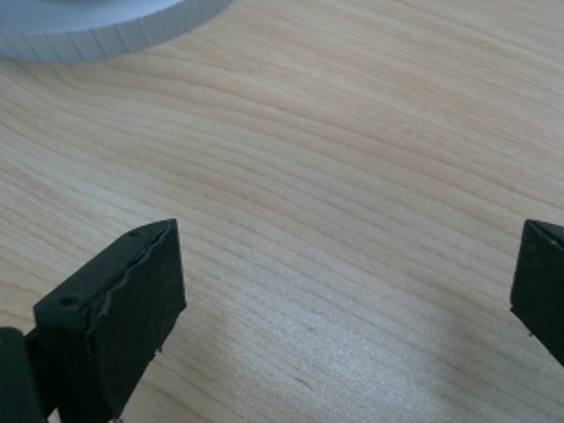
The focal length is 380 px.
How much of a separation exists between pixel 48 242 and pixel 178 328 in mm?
57

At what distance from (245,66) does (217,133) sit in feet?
0.136

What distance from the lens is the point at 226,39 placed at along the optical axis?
0.617 ft

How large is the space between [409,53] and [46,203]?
16.3 centimetres

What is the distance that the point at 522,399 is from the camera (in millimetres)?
99

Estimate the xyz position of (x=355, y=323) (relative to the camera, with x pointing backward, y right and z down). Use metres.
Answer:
(-0.114, 0.022, 0.034)

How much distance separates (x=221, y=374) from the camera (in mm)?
110

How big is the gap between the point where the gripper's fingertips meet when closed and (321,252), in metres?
0.018

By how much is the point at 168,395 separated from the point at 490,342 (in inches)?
3.67

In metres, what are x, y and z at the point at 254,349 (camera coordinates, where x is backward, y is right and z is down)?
(-0.113, -0.008, 0.040)

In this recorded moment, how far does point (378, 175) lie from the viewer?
0.140 meters

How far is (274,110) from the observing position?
0.161 meters

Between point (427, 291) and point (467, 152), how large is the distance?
6.1cm

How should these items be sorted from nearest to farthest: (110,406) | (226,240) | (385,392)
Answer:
(110,406), (385,392), (226,240)

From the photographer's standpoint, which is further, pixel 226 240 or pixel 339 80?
pixel 339 80

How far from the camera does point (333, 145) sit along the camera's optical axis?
0.489ft

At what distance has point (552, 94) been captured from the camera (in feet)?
0.508

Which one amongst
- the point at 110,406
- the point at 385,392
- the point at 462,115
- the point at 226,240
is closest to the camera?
the point at 110,406

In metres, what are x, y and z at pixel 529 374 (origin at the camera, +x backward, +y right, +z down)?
(-0.102, 0.070, 0.046)

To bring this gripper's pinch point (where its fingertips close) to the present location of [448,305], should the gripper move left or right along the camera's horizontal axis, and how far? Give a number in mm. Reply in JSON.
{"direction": "right", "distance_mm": 33}

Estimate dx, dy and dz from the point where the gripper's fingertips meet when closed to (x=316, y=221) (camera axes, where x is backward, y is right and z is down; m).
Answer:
(-0.021, -0.006, -0.003)

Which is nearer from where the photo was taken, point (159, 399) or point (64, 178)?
point (159, 399)

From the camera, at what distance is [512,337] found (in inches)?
4.23

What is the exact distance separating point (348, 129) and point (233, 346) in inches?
3.62

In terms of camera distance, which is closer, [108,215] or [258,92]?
[108,215]

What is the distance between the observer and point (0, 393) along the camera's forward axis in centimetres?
4.8

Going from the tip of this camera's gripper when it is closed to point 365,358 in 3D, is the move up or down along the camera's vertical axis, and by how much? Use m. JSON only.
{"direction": "down", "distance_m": 0.036}
